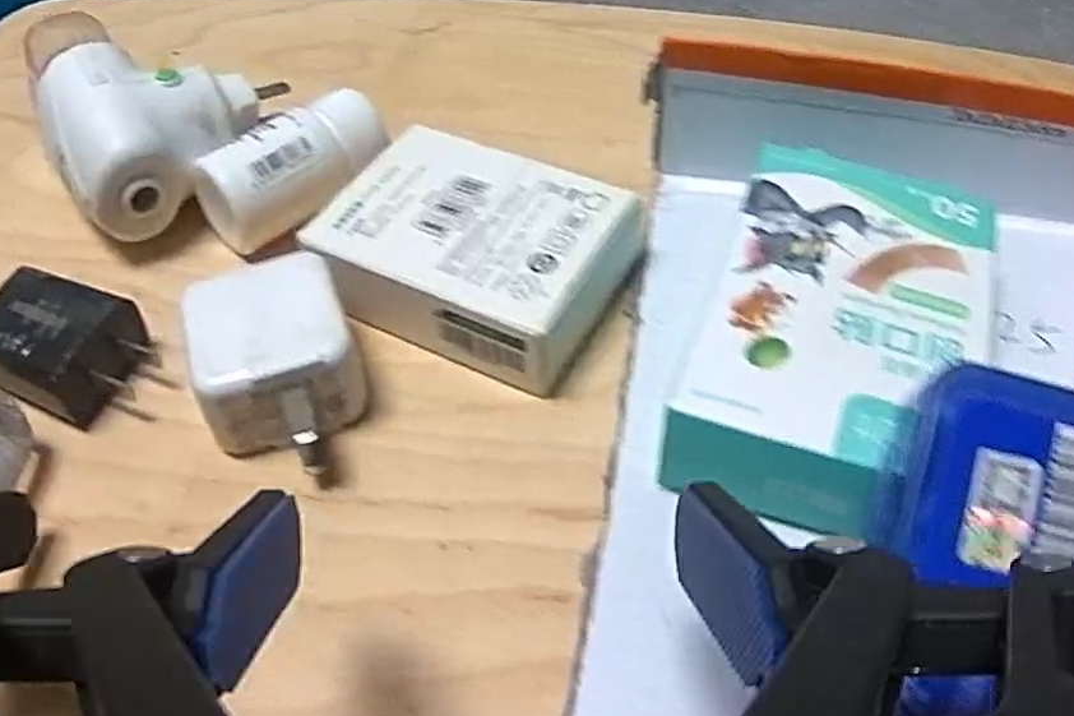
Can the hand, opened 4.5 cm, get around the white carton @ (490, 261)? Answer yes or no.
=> no
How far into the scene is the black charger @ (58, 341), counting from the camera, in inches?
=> 9.2 in
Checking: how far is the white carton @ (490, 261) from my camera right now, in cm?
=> 24.1 cm
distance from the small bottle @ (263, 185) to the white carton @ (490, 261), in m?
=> 0.074 m
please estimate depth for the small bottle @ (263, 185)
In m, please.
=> 0.269 m
